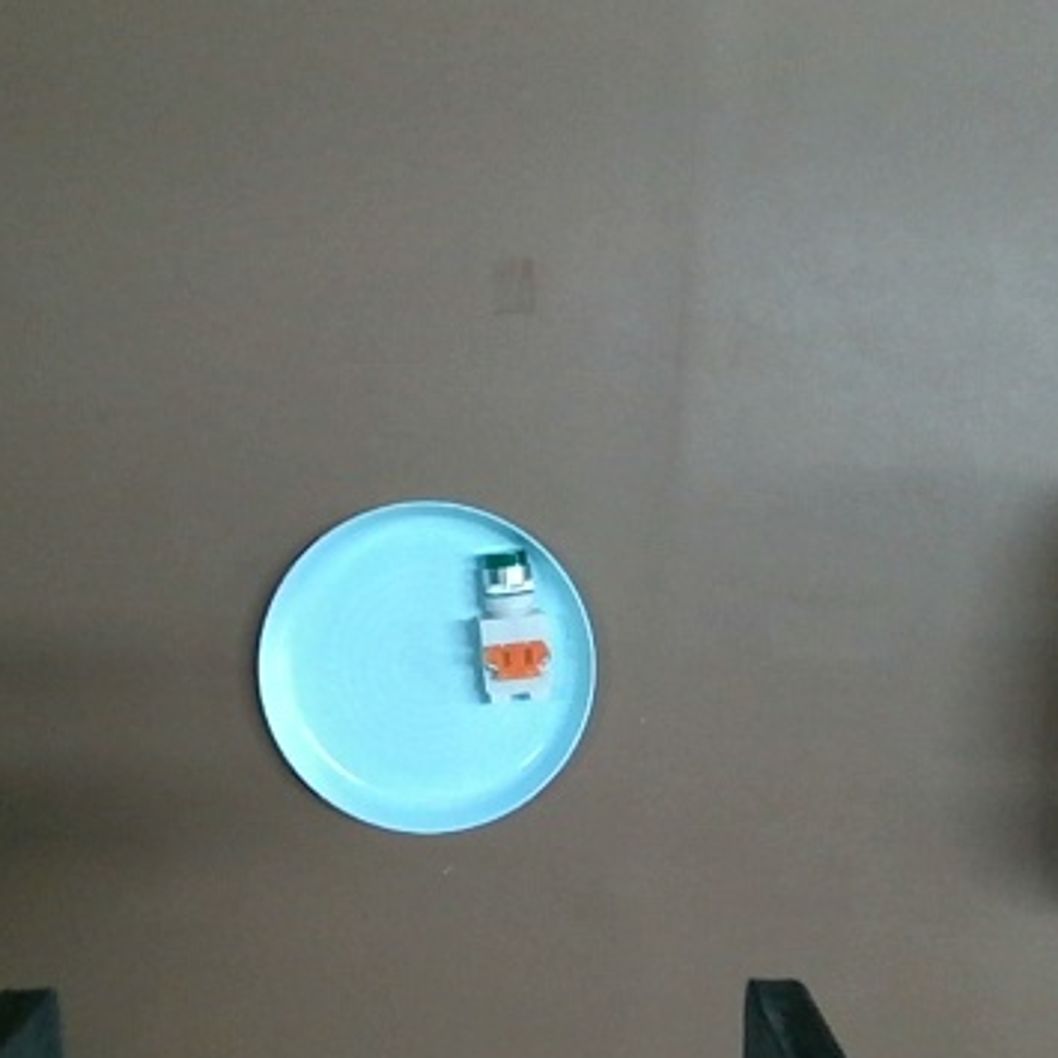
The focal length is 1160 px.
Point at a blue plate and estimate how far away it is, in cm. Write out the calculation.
Location: (385, 722)
Edge pixels: (260, 667), (594, 667)
Span in the image = 594 - 260 = 334 px
True span: about 18.4 cm
Depth = focal length * true span / span in the image = 1160 * 18.4 / 334 = 63.9 cm
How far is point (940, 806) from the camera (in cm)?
66.3
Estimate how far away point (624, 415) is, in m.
0.638
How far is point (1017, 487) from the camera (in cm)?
64.5
